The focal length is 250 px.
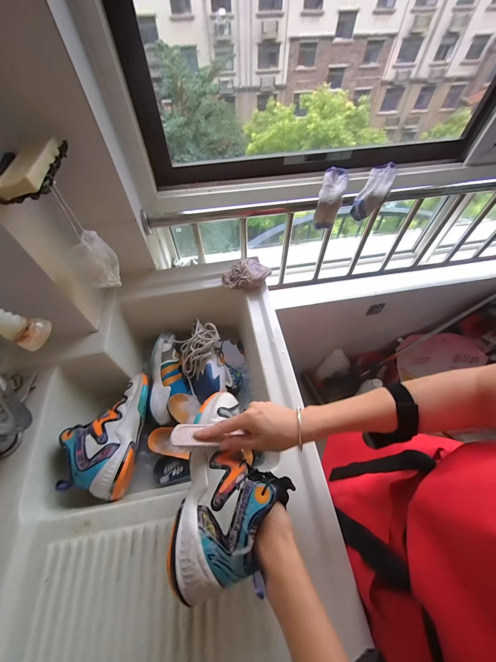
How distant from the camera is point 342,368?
1.46m

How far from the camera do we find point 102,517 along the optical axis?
412 millimetres

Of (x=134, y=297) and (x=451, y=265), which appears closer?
(x=134, y=297)

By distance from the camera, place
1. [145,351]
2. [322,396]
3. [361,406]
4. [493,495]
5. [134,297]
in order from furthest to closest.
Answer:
[322,396] → [145,351] → [134,297] → [361,406] → [493,495]

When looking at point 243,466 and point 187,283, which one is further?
point 187,283

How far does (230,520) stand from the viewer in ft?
0.94

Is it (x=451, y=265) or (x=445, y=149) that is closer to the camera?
(x=445, y=149)

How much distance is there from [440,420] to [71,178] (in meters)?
0.85

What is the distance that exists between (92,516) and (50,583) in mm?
91

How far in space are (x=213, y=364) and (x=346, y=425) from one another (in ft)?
1.27

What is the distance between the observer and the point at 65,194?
604 millimetres

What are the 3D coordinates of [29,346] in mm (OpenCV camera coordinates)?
(-276, 19, 318)

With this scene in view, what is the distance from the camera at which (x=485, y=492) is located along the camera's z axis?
0.564 ft

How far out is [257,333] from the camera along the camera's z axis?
592 mm

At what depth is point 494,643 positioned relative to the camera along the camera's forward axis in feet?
0.56

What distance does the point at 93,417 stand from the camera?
0.61 m

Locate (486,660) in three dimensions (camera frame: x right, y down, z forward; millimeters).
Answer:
(165, 228, 174)

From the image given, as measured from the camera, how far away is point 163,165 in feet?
2.22

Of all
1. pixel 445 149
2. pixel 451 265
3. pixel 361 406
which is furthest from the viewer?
pixel 451 265

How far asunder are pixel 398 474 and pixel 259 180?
79.0 cm

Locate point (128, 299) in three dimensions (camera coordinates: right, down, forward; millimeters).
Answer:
(-314, -81, 657)

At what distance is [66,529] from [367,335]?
1.48 meters

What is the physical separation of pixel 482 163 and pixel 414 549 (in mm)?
1109
